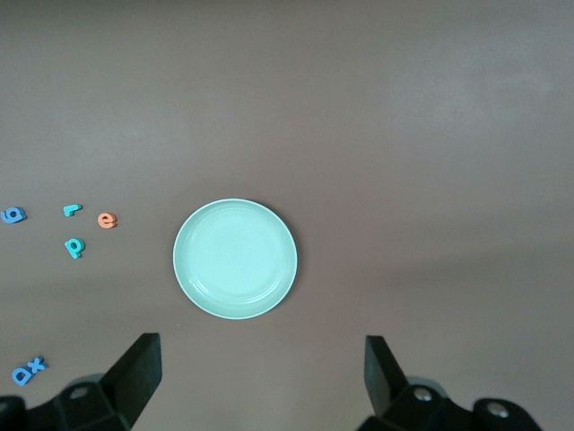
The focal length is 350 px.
From the lens, the spot at pixel (271, 145) is about 0.551 metres away.
Seen from the camera, the spot at pixel (274, 368) lies at a depth of 0.609 metres.
Going straight from the spot at pixel (274, 368) to the spot at pixel (34, 136) covers 0.557 metres.
